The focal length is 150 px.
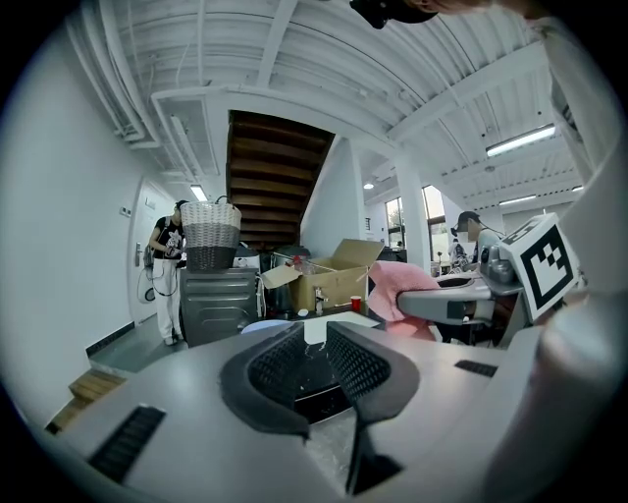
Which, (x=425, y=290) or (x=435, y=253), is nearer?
(x=425, y=290)

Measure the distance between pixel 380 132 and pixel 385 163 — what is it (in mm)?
1089

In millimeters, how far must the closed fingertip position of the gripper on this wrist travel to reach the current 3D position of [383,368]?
62

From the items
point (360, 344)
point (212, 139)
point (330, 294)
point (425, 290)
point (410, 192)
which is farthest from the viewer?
point (410, 192)

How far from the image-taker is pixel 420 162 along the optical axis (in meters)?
2.139

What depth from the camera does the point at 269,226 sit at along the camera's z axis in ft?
8.767

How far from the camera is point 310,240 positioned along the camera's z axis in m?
2.545

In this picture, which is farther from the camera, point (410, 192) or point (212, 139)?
point (410, 192)

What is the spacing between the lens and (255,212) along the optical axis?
2365mm

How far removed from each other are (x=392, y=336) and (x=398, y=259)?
2167 millimetres

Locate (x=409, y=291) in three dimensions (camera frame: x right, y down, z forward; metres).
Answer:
(0.111, 0.047, 0.156)

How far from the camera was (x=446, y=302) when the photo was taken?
11.1 cm

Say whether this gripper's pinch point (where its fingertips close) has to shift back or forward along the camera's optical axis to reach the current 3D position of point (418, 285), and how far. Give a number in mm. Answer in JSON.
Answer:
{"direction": "forward", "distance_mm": 44}

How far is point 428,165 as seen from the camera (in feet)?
7.287

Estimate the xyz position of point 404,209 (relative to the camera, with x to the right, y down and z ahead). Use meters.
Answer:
(1.239, -0.591, 1.850)

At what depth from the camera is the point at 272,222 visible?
2684 millimetres

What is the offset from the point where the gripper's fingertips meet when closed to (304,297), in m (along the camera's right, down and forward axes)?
(-0.086, 0.259, 0.885)

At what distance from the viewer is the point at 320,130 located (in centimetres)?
161.0

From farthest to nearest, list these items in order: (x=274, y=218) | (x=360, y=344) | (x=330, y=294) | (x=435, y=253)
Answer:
(x=435, y=253) > (x=274, y=218) > (x=330, y=294) > (x=360, y=344)

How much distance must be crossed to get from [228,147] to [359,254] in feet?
6.237

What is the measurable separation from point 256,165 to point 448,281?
7.237 feet

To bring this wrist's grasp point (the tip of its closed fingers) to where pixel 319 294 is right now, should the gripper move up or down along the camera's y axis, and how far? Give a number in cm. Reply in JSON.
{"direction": "down", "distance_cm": 22.5}

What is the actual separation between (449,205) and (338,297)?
18.546ft

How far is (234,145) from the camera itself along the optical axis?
1.403 meters

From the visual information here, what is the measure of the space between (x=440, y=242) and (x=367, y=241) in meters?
5.100

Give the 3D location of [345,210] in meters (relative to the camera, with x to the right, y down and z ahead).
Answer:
(0.351, -0.485, 1.684)

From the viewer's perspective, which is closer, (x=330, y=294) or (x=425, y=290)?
(x=425, y=290)
